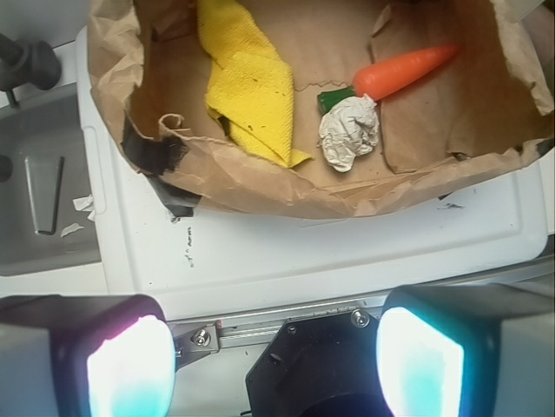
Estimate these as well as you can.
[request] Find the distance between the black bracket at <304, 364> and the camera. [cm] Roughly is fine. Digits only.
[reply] 24
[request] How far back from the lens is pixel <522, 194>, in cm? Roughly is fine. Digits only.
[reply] 24
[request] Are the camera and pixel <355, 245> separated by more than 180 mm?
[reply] Yep.
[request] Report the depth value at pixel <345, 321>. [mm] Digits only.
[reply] 250
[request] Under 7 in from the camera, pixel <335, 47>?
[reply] Nope.
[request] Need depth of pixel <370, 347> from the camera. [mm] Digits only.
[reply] 238
